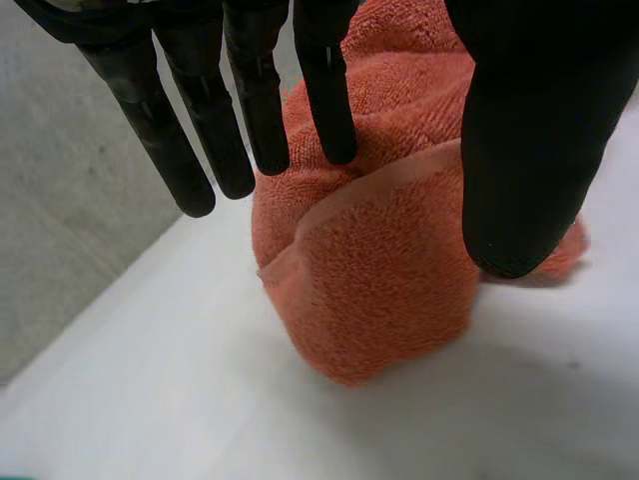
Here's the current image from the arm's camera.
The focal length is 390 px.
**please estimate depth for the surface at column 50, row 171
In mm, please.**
Roughly 600 millimetres.

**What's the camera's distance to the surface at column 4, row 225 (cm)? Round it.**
I'd estimate 57 centimetres.

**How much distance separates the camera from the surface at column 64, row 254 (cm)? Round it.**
Its depth is about 61 centimetres.

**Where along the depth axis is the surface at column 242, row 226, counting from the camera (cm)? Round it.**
46 centimetres or so.

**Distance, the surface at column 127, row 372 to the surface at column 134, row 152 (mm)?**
Approximately 456 millimetres.

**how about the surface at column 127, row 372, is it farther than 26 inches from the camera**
nope

